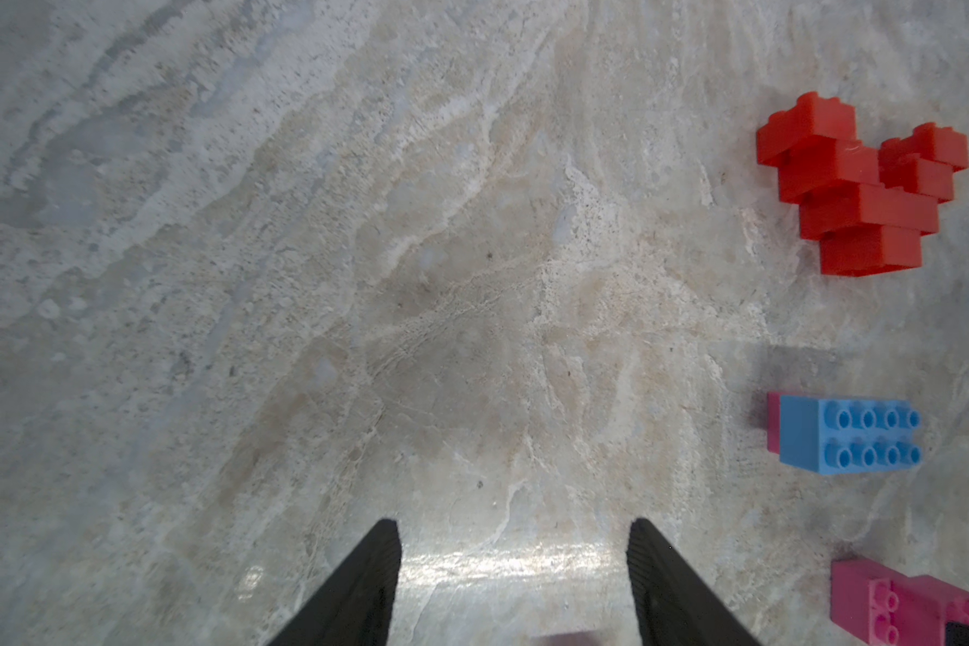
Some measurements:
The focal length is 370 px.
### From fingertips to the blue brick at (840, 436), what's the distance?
The blue brick at (840, 436) is 168 mm away.

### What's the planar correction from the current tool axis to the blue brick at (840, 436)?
Shift 151 mm right and 31 mm down.

